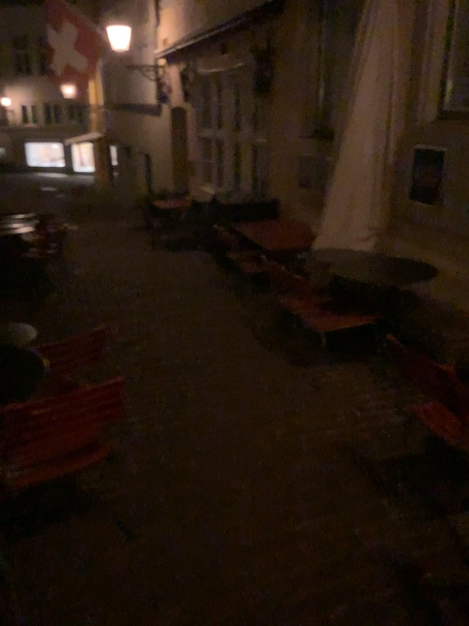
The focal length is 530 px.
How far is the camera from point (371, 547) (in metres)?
2.06

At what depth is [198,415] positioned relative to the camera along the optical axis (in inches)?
127

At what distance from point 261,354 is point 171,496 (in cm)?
185

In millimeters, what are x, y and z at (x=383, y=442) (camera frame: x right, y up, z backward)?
(800, -727, -2809)

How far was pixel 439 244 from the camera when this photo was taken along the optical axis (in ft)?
13.2

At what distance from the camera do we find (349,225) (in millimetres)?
4449

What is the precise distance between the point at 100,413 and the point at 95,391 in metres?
0.10

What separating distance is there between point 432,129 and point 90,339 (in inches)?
114

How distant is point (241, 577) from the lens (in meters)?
1.97

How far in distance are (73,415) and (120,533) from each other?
25.2 inches

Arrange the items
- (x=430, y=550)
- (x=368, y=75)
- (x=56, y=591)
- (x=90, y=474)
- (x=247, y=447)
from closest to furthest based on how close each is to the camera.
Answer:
(x=56, y=591)
(x=430, y=550)
(x=90, y=474)
(x=247, y=447)
(x=368, y=75)

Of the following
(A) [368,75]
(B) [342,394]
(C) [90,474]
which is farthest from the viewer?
(A) [368,75]

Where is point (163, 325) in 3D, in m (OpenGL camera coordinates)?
(-0.65, -0.18, -4.93)

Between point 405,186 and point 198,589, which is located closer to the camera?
point 198,589

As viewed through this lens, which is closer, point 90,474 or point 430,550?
point 430,550

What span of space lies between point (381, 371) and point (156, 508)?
195 centimetres

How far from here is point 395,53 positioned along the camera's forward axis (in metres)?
4.12

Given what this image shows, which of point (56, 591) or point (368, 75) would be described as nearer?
point (56, 591)

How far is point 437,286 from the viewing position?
3.87m

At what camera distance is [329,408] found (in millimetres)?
3232

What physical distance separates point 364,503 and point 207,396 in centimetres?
141

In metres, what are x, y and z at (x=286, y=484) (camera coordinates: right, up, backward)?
(0.25, -0.85, -2.51)

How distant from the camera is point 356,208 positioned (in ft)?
14.4
